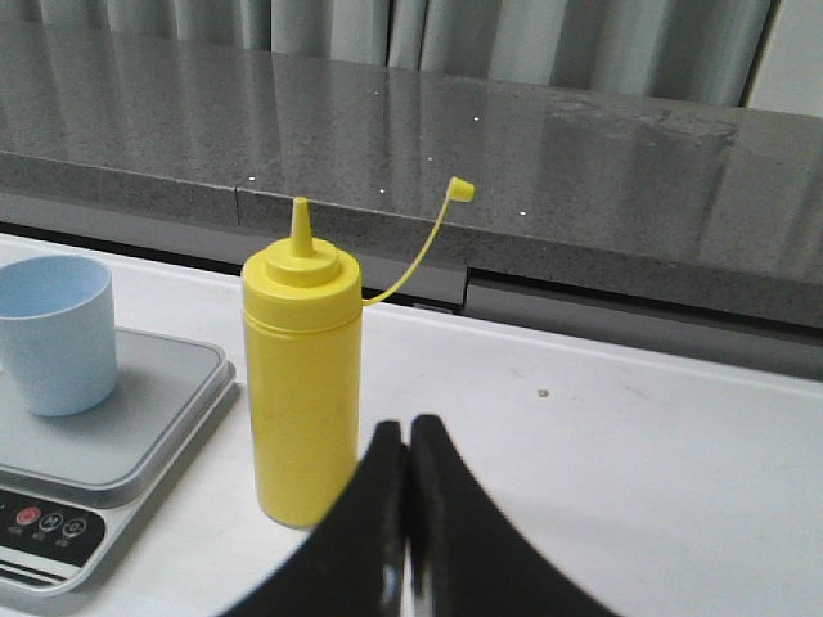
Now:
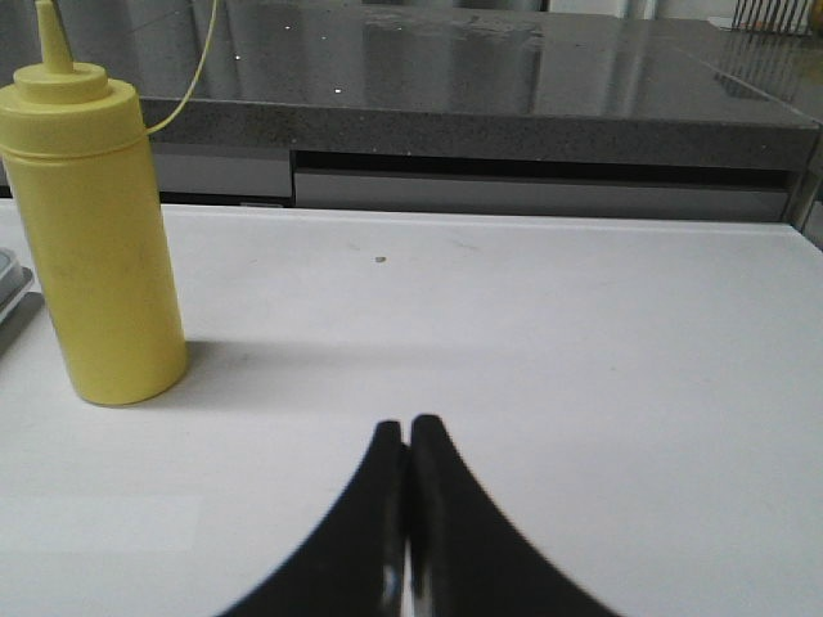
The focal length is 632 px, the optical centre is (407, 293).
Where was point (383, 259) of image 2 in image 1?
[546, 393]
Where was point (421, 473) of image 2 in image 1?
on the gripper
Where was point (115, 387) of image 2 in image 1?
[295, 512]
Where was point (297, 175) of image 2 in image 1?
[471, 286]
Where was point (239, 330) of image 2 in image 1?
hidden
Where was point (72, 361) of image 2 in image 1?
[264, 483]
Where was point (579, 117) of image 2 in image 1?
[778, 276]
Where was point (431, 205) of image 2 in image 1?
[600, 332]
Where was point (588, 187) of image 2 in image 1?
[777, 341]
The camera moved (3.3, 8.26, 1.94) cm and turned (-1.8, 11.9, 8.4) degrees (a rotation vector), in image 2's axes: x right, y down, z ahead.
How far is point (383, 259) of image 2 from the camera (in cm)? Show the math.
Match in image 1: (546, 393)
Lens distortion: small
Corrected for the turn = (546, 393) rotated by (1.8, -11.9, -8.4) degrees = (424, 359)
Shift in y = 359 - 259 = 100 px
Pixels from centre = 359 - 293 = 66 px
Depth = (focal length * move down - pixels from centre * move ahead) / shift = (632 * 8.26 - 66 * 1.94) / 100 = (5220.32 - 128.04) / 100 = 5092.28 / 100 = 50.9 cm
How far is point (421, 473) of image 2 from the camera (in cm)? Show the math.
Match in image 1: it moves with the camera, so can't triangulate
Depth by eye ≈ 9.2 cm
